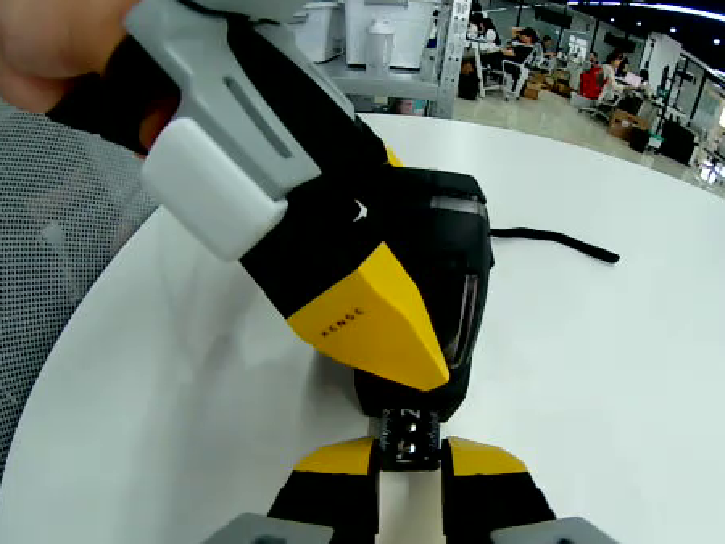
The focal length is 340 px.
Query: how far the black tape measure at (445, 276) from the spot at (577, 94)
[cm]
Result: 516.0cm
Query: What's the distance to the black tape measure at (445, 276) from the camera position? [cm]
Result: 9.8cm
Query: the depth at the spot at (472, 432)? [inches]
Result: 5.1in
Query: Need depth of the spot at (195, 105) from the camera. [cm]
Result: 5.7cm
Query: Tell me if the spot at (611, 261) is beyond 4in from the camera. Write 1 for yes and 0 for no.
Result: 1
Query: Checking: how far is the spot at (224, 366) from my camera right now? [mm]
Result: 154mm
